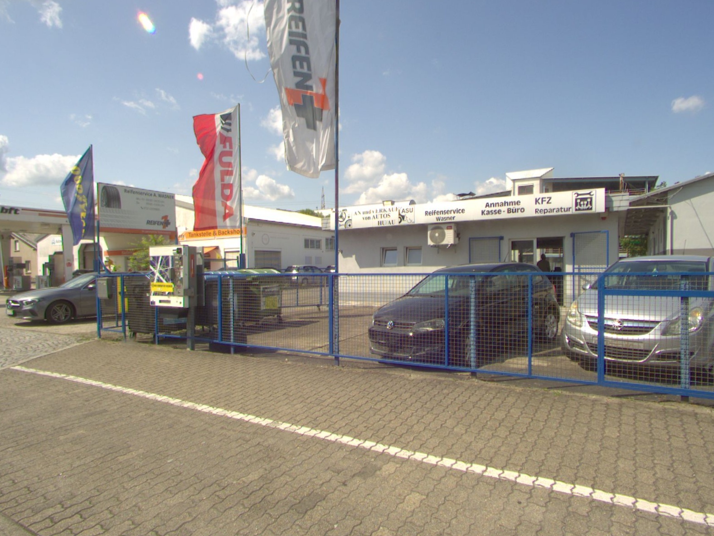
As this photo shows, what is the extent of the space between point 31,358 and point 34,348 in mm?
1114

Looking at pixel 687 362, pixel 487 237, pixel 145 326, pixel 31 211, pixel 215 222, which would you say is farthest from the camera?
pixel 31 211

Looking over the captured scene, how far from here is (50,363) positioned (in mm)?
6981

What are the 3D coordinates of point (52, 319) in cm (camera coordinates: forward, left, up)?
(1197, 827, -134)

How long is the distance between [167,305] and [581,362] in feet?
21.8

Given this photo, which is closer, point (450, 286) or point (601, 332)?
point (601, 332)

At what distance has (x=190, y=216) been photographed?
33011 mm

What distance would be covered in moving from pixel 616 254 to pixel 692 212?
20.0 meters

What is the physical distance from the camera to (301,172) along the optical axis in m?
6.43

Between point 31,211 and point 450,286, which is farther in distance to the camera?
point 31,211

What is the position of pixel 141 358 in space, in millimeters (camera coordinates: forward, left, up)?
(6992, 3414, -1375)

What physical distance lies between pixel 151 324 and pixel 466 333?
6.00 meters

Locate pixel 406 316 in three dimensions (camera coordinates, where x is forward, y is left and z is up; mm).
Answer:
(5893, -660, -612)

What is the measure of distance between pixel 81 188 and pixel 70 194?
1.42 feet

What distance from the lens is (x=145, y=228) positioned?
10335mm

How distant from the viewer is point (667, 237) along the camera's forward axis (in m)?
31.9

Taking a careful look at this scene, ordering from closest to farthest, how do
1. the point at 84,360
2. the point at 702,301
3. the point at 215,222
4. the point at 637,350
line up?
the point at 702,301
the point at 637,350
the point at 84,360
the point at 215,222

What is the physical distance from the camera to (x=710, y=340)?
413 cm

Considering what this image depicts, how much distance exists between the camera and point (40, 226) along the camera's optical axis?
99.2ft

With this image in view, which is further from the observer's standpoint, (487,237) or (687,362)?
(487,237)

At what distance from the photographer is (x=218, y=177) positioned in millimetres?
12816

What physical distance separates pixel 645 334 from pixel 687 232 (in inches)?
1116

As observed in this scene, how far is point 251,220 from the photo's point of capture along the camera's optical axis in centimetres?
2989
